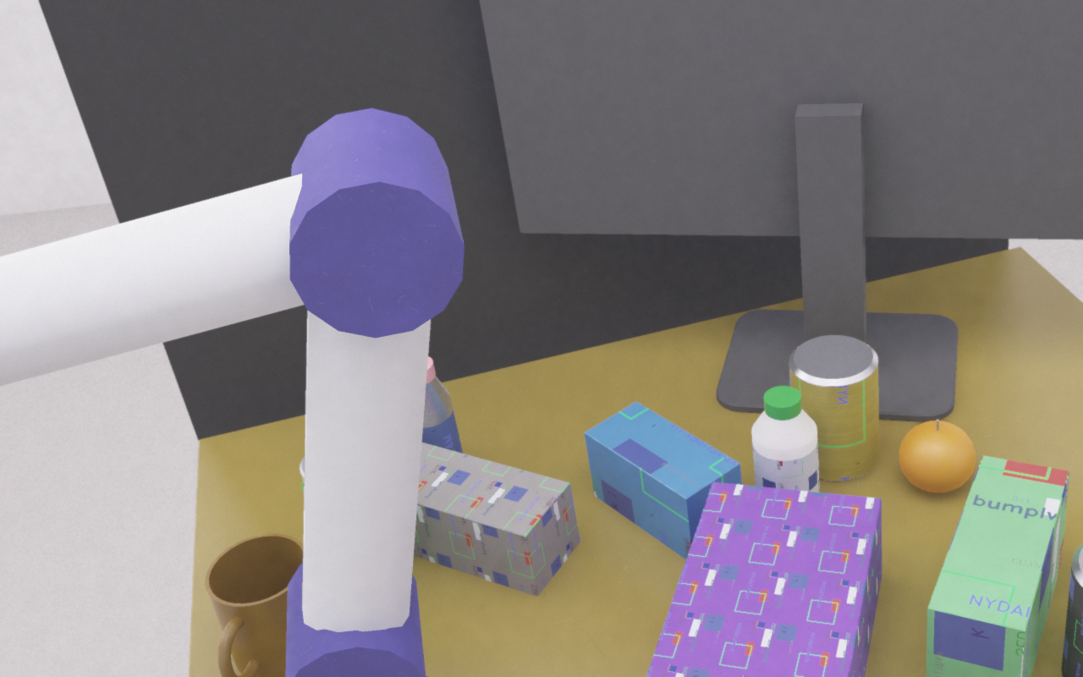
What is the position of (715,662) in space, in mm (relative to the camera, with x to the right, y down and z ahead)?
(118, 219, 885)

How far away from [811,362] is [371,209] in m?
0.548

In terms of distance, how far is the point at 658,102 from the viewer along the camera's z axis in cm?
117.6

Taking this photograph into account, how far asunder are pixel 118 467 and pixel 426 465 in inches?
77.40

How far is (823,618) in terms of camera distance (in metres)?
0.904

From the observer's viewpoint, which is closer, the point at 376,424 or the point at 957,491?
the point at 376,424

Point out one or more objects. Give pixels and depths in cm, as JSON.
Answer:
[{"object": "box", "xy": [656, 473], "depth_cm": 107.4}, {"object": "mug", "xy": [256, 621], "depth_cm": 100.4}]

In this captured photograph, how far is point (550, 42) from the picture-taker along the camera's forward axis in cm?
117.2

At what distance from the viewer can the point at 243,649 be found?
3.365 feet

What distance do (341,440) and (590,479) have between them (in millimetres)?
468

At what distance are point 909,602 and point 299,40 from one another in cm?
71.8

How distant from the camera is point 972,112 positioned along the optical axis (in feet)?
3.610

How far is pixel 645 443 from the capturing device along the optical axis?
3.637 ft

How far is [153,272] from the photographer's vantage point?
2.292 ft

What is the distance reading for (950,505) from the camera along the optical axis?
43.18 inches

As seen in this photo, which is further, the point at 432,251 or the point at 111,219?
the point at 111,219

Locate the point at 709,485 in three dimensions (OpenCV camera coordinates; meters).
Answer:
(0.135, 0.118, 1.055)
